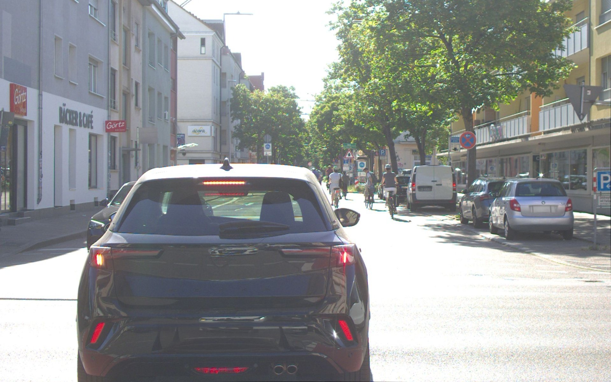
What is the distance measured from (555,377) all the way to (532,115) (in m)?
52.6

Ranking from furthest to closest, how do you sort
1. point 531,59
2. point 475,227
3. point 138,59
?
point 138,59, point 531,59, point 475,227

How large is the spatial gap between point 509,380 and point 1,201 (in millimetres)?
21805

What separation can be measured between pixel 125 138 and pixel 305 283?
1639 inches

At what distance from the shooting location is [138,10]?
49.7m

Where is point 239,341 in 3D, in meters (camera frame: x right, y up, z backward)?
(-0.36, -0.85, -6.07)

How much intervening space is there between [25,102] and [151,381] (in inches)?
970

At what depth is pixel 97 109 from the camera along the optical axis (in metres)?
39.7

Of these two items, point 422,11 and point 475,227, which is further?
point 422,11

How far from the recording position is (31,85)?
30391 mm

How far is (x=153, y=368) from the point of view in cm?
621

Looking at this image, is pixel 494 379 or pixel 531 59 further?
pixel 531 59

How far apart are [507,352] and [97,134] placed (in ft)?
106

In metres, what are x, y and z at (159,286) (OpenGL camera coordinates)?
(-0.81, -0.55, -6.14)

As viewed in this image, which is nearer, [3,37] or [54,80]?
[3,37]

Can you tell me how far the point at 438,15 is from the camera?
34.1m

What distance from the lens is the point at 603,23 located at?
1573 inches

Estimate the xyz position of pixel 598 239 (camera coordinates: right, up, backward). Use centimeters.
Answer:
(701, -125, -2589)

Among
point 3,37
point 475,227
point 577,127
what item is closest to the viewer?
point 3,37

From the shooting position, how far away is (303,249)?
6196mm

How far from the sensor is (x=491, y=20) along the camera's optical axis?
33078 mm

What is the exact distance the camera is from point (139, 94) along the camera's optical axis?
163 ft

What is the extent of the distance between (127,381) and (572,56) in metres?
33.9
